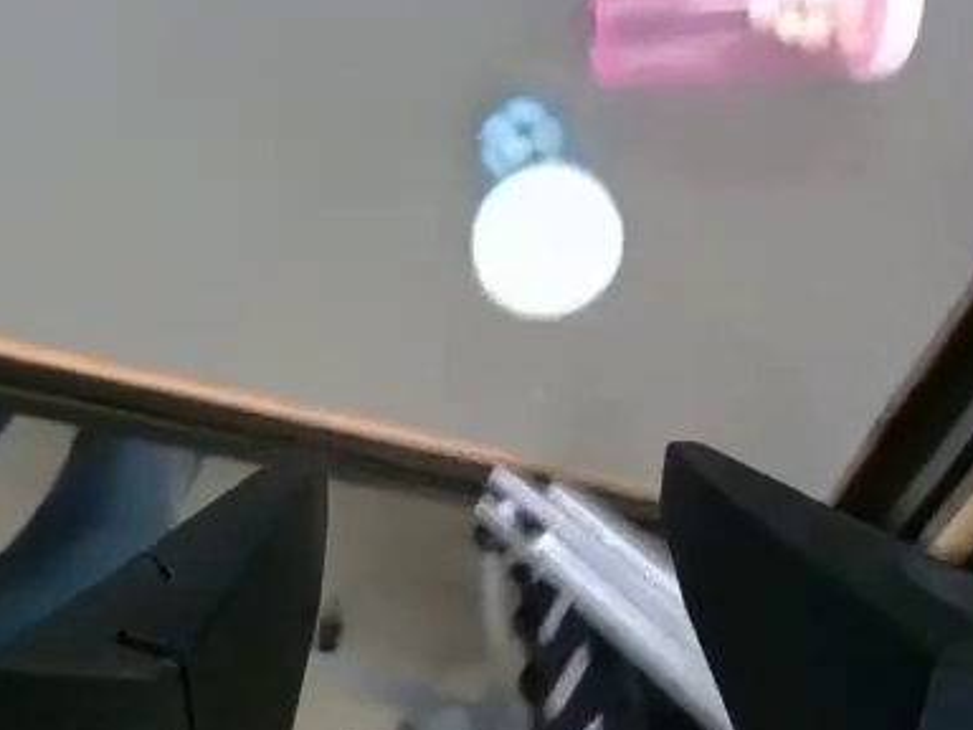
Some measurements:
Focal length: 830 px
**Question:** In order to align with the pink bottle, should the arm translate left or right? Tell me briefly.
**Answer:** The pink bottle lies to the gripper's right.

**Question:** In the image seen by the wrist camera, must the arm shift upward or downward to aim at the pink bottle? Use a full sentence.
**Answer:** In the gripper's camera frame, the direction toward the pink bottle is up.

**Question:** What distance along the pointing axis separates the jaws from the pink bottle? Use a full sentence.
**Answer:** The remaining forward travel before the fingers are even with the pink bottle is 8.3 cm.

